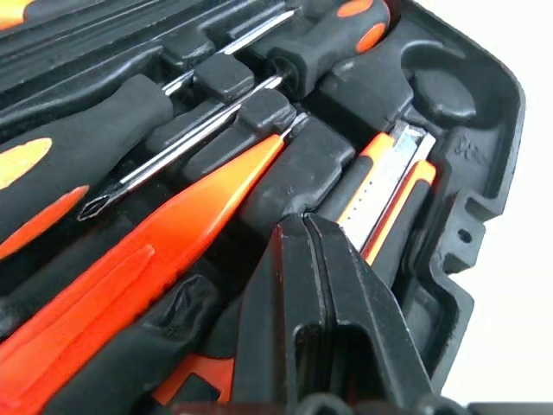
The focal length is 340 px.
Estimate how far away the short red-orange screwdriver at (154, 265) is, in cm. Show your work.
Actual span ≈ 1.7 cm
Endpoints: (127, 237), (172, 284)
Span in pixels = √((172 − 127)² + (284 − 237)²) = 65 px
Depth = focal length × actual span ÷ span in pixels = 340 × 1.7 ÷ 65 = 8.9 cm
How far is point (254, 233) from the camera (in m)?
0.100
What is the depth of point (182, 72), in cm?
12.0
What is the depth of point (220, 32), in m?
0.135
